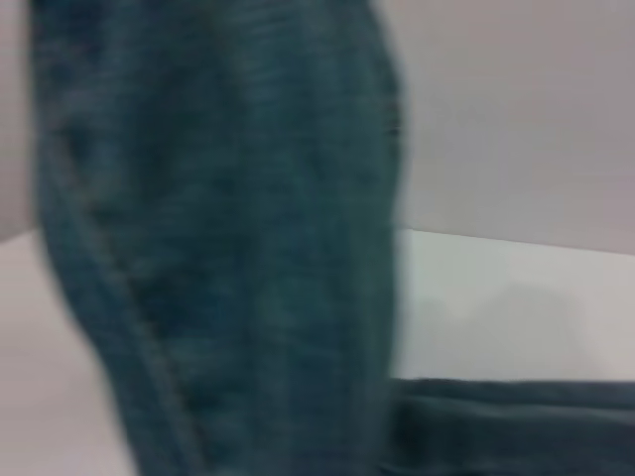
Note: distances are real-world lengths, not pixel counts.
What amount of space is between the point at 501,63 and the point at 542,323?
0.477ft

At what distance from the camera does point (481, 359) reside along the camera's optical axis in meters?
0.309

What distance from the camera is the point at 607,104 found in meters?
0.318

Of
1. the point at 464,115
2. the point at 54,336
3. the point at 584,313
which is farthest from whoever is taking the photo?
the point at 54,336

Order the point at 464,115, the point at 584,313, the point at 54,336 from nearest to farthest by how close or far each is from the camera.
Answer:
the point at 584,313 → the point at 464,115 → the point at 54,336

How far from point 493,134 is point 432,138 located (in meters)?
0.042

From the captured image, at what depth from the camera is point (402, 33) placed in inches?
14.28

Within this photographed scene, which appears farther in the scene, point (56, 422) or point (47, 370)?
point (47, 370)

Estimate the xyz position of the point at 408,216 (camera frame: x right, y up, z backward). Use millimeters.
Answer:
(62, 18, -444)

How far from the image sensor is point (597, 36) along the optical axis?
0.302 m

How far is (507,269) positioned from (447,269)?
1.47 inches

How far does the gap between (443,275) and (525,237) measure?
0.195ft

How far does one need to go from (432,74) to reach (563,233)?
0.419 ft

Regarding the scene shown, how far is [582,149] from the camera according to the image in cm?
33.9

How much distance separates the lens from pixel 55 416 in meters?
0.338

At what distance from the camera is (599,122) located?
1.066 feet

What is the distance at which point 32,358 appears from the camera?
15.71 inches

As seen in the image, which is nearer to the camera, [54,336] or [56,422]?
[56,422]

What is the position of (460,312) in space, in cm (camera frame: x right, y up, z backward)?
(7.9, -4.2, -34.8)

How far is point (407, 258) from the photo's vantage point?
419 millimetres

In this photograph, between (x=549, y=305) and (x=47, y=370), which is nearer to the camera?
(x=549, y=305)

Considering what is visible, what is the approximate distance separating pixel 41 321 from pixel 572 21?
1.304 feet

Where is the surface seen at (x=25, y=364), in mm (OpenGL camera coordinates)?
(-194, -81, -395)
